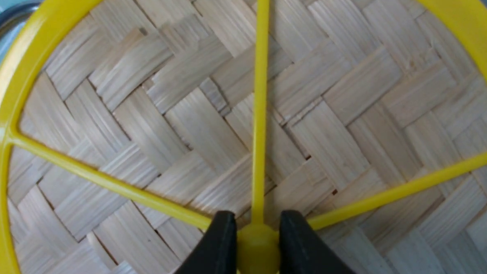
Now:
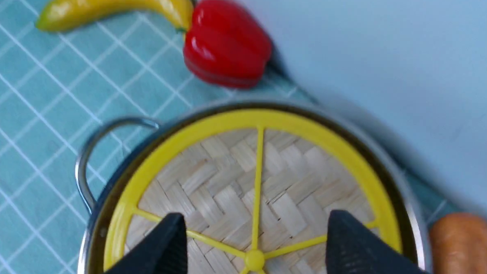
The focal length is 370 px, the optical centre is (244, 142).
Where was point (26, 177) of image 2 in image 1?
out of view
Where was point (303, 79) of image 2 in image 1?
out of view
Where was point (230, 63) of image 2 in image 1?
out of view
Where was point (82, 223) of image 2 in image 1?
hidden
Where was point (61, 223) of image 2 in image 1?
out of view
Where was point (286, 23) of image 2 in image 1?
out of view
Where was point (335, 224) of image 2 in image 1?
on the gripper
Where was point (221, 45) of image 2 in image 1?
out of view
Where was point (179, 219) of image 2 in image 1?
on the gripper
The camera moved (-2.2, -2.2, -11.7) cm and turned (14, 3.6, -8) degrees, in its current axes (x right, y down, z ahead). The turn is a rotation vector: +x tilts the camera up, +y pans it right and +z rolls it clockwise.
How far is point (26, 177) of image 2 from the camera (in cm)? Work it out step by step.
Match in image 1: out of view, so can't triangulate
Estimated depth ≈ 39.5 cm
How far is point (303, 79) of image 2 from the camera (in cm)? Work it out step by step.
Match in image 1: out of view, so can't triangulate
Estimated depth ≈ 39.3 cm
